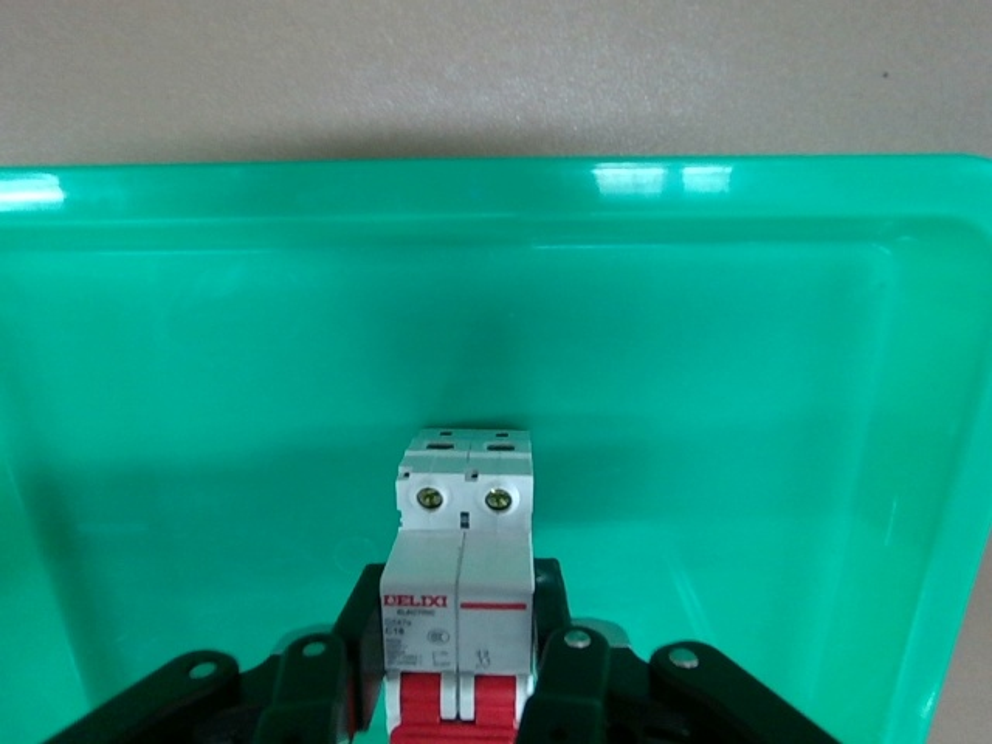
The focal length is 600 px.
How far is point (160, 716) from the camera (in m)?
0.095
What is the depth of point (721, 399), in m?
0.191
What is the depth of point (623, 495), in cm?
20.3
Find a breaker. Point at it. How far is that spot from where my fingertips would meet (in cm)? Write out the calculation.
Where the fingertips would meet: at (460, 592), depth ≈ 16.4 cm
Breaker: at (456, 589), depth ≈ 13.8 cm
Ahead = object depth - fingertip depth = 13.8 - 16.4 = -2.6 cm
Right of the fingertips ≈ 0.1 cm
Down from the fingertips ≈ -1.0 cm
Straight-line distance = sqrt(ahead^2 + right^2 + down^2) = sqrt((-2.6)^2 + 0.1^2 + (-1.0)^2) = 2.8 cm
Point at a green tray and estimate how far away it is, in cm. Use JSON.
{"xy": [738, 349], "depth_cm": 18.6}
